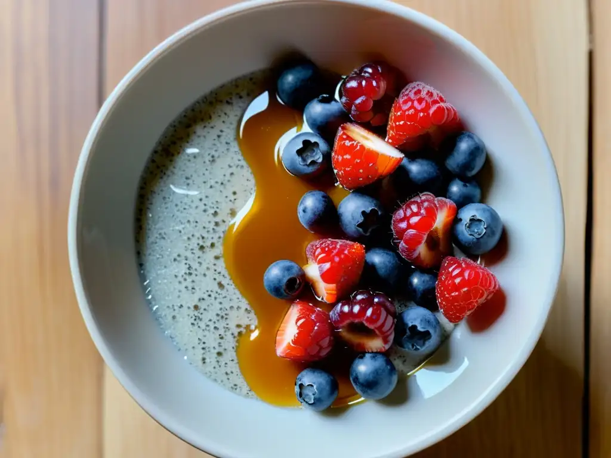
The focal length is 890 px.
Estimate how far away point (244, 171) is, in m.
0.29
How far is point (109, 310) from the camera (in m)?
0.28
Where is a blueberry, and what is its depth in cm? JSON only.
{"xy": [477, 228], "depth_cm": 26.5}
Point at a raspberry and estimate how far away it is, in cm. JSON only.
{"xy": [371, 92], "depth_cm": 27.4}
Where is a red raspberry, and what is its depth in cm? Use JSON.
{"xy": [463, 287], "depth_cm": 26.0}
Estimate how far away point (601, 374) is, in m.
0.28
